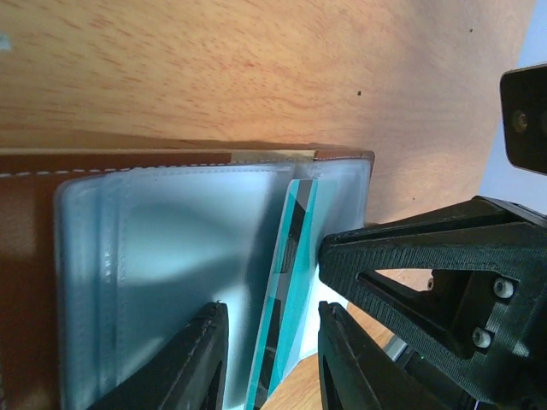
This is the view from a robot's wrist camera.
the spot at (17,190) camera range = 0.058 metres
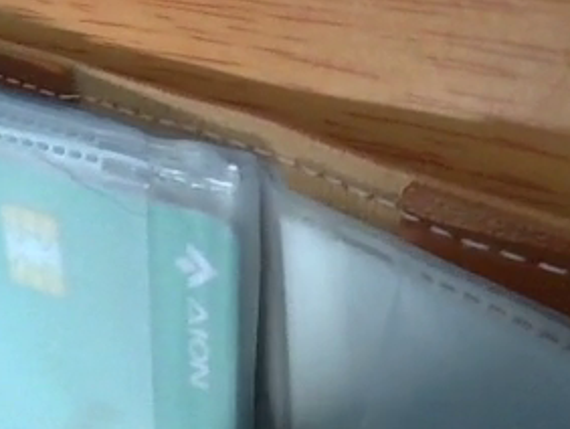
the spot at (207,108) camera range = 0.083 metres
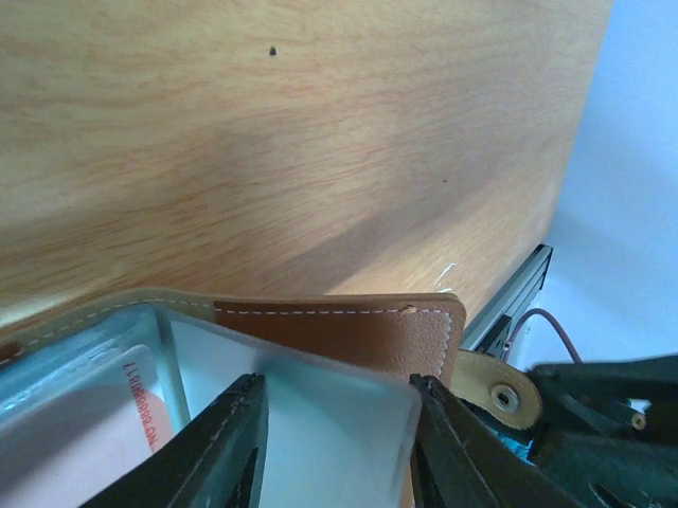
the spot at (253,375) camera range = 0.091 metres
